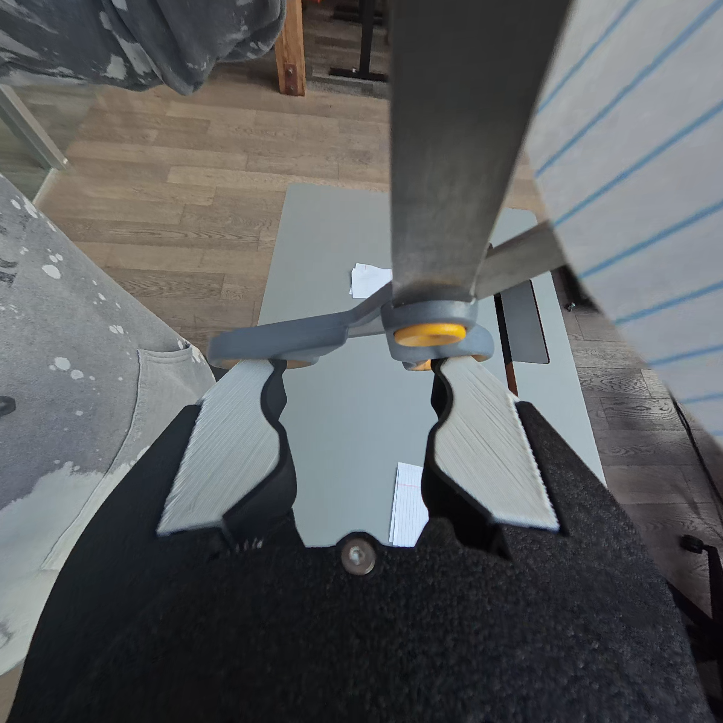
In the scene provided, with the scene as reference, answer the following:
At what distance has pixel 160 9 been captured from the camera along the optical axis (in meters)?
0.19

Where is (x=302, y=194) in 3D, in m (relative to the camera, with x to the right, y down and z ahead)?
(-0.171, -0.482, 0.873)

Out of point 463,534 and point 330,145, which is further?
point 330,145

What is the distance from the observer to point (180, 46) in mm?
206

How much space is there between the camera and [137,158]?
6.231ft

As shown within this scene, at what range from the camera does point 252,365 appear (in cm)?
10.6

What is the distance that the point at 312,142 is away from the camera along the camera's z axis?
2.14 metres

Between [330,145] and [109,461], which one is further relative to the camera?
[330,145]

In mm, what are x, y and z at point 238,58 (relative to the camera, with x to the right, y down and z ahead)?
(-99, -242, 243)

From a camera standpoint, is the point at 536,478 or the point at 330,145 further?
the point at 330,145

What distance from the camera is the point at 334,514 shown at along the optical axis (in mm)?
552

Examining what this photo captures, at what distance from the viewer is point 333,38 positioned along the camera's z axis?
2.77m

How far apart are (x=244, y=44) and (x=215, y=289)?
1.51 m

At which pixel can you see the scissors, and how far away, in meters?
(438, 156), 0.049 meters

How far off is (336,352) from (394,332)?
59.4 centimetres

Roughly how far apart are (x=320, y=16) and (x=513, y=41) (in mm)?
4391

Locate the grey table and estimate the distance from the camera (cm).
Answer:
[332, 430], 61.2 cm

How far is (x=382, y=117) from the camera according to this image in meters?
2.35

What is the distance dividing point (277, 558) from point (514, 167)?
0.08 metres
